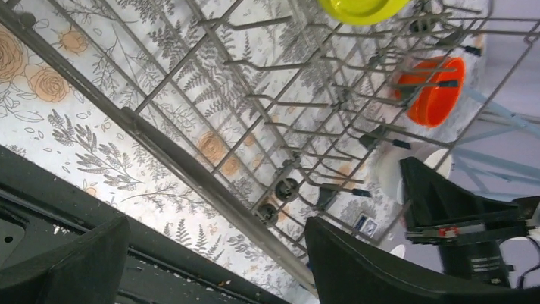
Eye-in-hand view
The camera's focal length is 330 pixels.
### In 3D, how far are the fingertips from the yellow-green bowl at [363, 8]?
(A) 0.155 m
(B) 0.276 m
B

